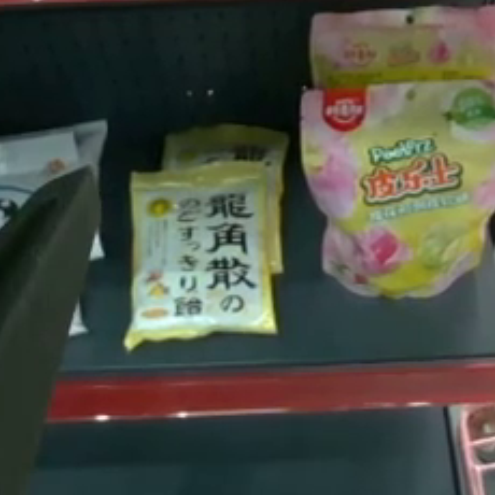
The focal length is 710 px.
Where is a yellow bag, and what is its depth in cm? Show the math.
Pixel: (201, 274)
Opposite edges: (134, 258), (265, 251)
Apparent span = sqrt((265 - 134)**2 + (258 - 251)**2) = 131 px
Real span ~ 12.0 cm
Depth = focal length * real span / apparent span = 710 * 12.0 / 131 = 65.0 cm
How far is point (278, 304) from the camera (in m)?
0.639
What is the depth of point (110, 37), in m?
0.688
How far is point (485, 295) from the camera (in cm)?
65.2
